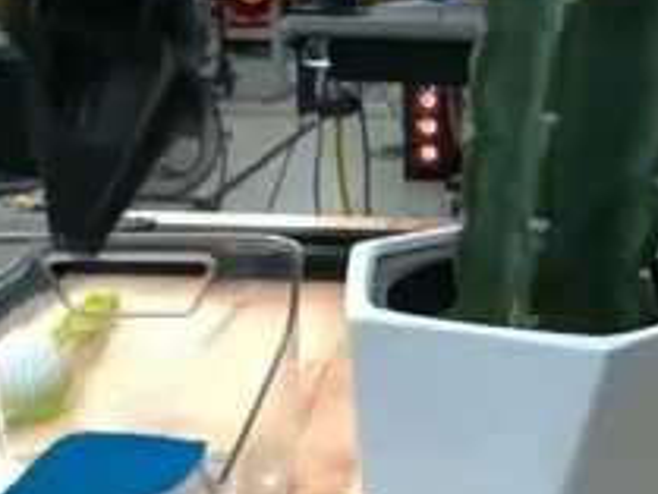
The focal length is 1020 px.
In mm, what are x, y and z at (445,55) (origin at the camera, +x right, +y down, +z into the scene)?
(117, -185, 1015)

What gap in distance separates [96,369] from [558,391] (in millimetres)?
377

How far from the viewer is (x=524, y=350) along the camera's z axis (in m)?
0.263

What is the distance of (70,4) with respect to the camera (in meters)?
0.376

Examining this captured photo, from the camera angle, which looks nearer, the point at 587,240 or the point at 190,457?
the point at 587,240

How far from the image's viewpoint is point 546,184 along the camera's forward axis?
10.74 inches

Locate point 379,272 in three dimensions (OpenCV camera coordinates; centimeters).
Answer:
(1.7, 0.8, 32.5)

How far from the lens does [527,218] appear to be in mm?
277

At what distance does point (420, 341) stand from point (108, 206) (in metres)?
0.153

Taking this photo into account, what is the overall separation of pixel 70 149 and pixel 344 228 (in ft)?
1.326

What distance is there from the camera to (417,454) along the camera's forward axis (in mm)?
298

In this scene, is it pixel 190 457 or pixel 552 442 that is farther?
pixel 190 457

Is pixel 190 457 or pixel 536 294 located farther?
pixel 190 457

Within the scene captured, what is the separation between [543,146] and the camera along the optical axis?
270 millimetres

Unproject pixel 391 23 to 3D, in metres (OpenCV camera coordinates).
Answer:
(0.066, -0.216, 1.034)

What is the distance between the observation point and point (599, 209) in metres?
0.273

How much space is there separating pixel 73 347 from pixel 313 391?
156mm

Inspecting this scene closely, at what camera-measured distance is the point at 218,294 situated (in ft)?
2.244

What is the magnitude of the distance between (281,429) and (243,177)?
2.969 metres

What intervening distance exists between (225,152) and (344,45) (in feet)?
8.437

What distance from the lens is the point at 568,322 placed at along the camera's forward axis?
0.920 ft
